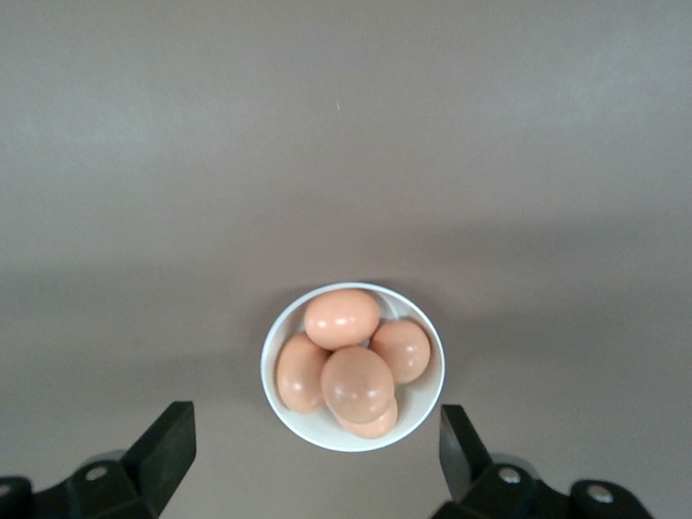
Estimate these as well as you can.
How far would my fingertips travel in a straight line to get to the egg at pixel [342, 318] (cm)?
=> 10.3 cm.
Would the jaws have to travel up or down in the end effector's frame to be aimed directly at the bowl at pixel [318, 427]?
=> Down.
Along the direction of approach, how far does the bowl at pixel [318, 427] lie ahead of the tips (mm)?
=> 116 mm.
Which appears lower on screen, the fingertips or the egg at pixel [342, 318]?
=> The fingertips.
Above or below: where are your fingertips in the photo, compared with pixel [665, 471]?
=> Above.
